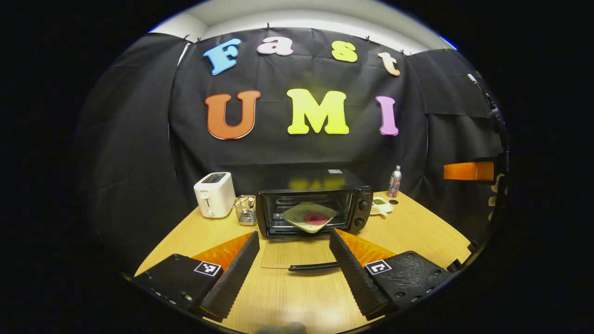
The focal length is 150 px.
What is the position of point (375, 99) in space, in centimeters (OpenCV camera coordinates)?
(48.0, -47.8, 69.8)

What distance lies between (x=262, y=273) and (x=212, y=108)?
2.674 ft

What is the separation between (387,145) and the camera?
2.494ft

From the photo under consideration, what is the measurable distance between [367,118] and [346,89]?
8.87 inches

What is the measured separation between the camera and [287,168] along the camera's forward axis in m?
0.723

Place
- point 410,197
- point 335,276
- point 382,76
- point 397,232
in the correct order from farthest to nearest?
point 410,197, point 382,76, point 397,232, point 335,276

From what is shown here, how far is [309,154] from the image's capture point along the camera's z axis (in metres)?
0.727

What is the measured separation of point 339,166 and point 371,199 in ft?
1.335

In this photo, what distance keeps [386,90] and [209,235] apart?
1.228m

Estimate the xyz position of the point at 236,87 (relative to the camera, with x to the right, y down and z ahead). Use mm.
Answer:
(-306, -493, 618)

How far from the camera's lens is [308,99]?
26.46 inches

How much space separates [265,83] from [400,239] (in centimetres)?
95.5

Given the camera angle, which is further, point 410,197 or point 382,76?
point 410,197

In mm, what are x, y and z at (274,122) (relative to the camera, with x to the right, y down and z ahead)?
(-102, -265, 685)

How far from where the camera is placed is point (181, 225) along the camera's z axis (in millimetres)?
403

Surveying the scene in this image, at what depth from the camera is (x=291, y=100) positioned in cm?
66.8

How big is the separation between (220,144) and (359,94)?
823mm

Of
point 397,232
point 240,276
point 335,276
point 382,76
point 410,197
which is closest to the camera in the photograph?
point 240,276

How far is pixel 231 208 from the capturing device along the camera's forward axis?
57.0 cm

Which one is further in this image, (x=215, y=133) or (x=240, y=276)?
(x=215, y=133)

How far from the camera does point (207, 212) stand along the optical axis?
1.538 ft

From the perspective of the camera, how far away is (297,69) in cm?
62.7
